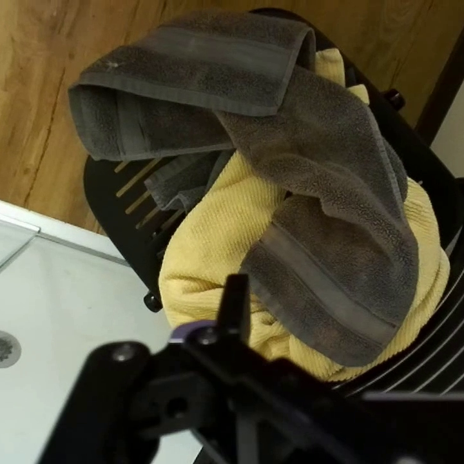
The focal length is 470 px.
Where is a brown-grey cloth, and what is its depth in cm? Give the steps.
Position in the image: (203, 91)
Edge pixels: (142, 39), (415, 283)
Apparent size = √((415 - 142)² + (283 - 39)²) = 366 px
Real size ≈ 46.5 cm
Distance = focal length × real size / apparent size = 470 × 46.5 / 366 = 59.7 cm
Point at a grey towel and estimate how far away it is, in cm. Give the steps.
Position in the image: (332, 261)
Edge pixels: (299, 67), (347, 365)
Apparent size = √((347 - 299)² + (365 - 67)²) = 302 px
Real size ≈ 38.3 cm
Distance = focal length × real size / apparent size = 470 × 38.3 / 302 = 59.6 cm
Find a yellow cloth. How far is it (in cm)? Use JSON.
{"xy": [225, 223], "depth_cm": 64.8}
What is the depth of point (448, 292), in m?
0.644
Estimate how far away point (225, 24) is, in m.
0.606
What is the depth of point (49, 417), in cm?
66.1
